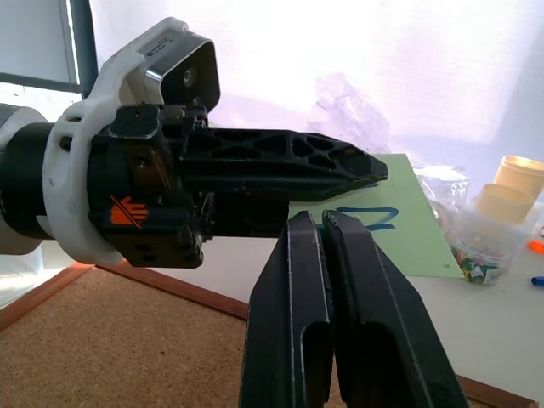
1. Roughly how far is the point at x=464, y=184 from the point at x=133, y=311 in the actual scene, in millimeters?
Roughly 420 millimeters.
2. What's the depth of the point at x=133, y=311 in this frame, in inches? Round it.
Roughly 11 inches.
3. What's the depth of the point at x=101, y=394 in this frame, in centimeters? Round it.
Roughly 21 centimeters.
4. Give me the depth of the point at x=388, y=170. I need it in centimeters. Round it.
Roughly 14 centimeters.
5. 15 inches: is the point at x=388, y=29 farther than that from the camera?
Yes.
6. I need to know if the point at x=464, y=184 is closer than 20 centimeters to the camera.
No.
